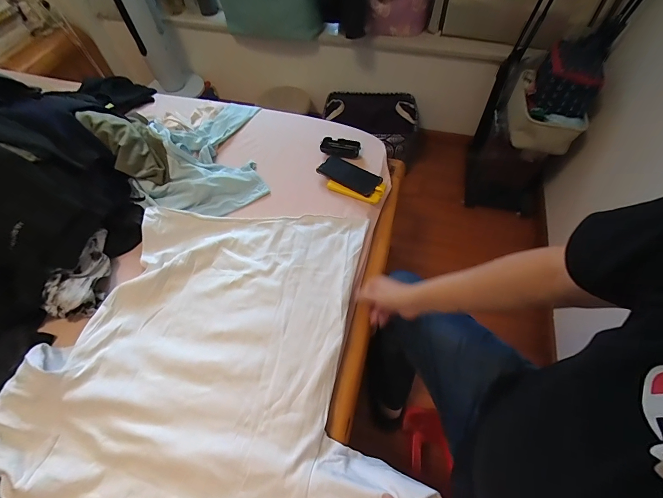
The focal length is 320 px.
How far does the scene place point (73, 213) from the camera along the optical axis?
2.164 feet

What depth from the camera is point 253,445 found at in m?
0.533

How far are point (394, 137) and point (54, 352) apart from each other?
1.218m

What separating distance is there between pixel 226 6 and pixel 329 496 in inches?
66.70

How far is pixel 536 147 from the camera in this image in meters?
1.089

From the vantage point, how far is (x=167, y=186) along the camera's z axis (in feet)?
2.627

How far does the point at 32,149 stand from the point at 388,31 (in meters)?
1.244

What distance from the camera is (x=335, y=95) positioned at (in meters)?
1.454

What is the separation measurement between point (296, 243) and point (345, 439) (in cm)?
40.4

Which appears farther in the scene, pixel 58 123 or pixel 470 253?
pixel 470 253

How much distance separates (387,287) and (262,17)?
4.264 ft

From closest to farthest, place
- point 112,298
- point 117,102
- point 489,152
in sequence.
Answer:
point 112,298 → point 117,102 → point 489,152

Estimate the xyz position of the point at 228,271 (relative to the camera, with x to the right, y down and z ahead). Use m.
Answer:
(-0.228, 0.049, 0.717)

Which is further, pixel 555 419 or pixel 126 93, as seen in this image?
pixel 126 93

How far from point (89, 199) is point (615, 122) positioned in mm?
1527

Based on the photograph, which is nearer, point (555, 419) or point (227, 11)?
point (555, 419)

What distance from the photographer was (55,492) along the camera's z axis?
51.0 centimetres

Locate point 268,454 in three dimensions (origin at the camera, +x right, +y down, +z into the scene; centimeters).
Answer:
(-10.2, 33.3, 52.4)

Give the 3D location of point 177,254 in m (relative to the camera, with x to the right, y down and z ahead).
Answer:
(-0.346, 0.013, 0.725)

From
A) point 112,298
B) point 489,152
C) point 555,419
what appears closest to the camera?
point 555,419

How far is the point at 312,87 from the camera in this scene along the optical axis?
158.0 centimetres

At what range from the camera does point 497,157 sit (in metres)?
1.234

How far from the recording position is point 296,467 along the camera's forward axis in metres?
0.513
